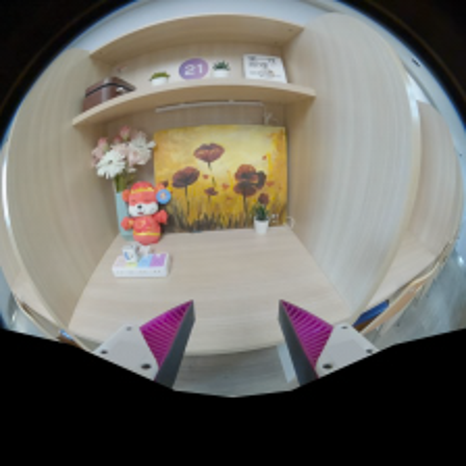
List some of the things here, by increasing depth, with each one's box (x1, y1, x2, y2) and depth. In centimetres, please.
- small white figurine: [123, 243, 139, 264]; 47.1 cm
- white pastel box: [112, 254, 171, 277]; 47.8 cm
- flower bouquet: [92, 127, 156, 193]; 48.6 cm
- small white figurine: [137, 243, 154, 258]; 54.3 cm
- light blue vase: [114, 189, 133, 241]; 58.2 cm
- red plush toy: [121, 181, 171, 245]; 59.3 cm
- poppy flower painting: [154, 125, 287, 233]; 63.6 cm
- small potted plant: [254, 193, 270, 235]; 66.8 cm

